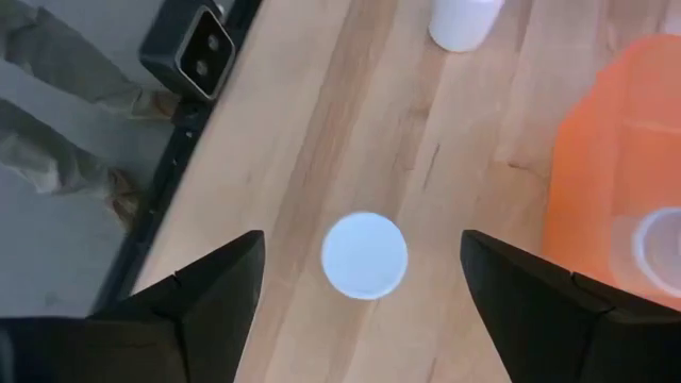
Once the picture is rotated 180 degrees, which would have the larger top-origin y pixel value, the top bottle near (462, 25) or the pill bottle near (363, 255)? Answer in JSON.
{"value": "the top bottle"}

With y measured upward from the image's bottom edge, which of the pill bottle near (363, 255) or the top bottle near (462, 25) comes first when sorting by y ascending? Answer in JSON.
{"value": "the pill bottle"}

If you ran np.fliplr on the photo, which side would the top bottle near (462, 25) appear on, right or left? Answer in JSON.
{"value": "left"}

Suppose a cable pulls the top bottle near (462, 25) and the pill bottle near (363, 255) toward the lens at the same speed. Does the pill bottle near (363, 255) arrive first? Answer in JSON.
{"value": "yes"}

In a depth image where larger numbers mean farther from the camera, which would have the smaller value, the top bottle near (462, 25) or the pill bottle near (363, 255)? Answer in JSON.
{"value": "the pill bottle"}

